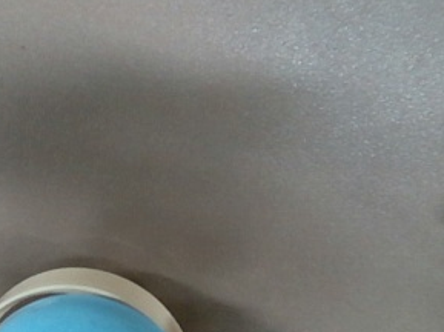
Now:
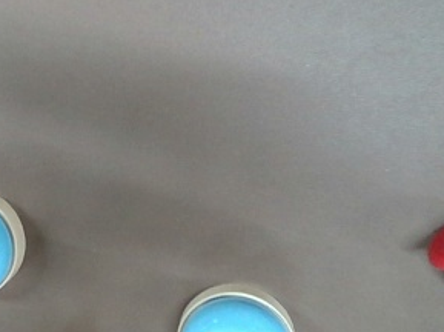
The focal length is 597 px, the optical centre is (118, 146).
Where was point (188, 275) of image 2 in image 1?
[45, 272]
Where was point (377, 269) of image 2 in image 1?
[390, 260]
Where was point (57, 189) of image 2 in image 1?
out of view
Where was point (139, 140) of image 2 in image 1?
out of view
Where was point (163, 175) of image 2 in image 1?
[1, 85]
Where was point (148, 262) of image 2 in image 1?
out of view
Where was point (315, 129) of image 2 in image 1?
out of view
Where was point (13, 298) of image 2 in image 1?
out of view
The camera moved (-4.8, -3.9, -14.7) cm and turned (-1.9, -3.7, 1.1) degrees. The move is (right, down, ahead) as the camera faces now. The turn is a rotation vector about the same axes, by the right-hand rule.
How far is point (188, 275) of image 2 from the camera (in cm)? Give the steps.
Same point in image 1: (45, 272)
Lens distortion: small
With the camera's turn undone = (45, 272) rotated by (1.9, 3.7, -1.1) degrees = (86, 252)
Shift in x = 86 − 188 = -102 px
Pixels from centre = 86 − 118 = -32 px
Depth = (focal length × move right − pixels from centre × move ahead) ÷ shift = (597 × (-4.8) − (-32) × (-14.7)) ÷ (-102) = (-2865.6 − 470.4) ÷ (-102) = -3336 ÷ (-102) = 32.7 cm
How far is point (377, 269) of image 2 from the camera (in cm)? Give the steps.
Same point in image 1: (390, 260)
Lens distortion: small
With the camera's turn undone = (390, 260) rotated by (1.9, 3.7, -1.1) degrees = (438, 237)
Shift in x = 438 − 377 = 61 px
Pixels from centre = 438 − 118 = 320 px
Depth = (focal length × move right − pixels from centre × move ahead) ÷ shift = (597 × (-4.8) − 320 × (-14.7)) ÷ 61 = (-2865.6 − (-4704)) ÷ 61 = 1838.4 ÷ 61 = 30.1 cm
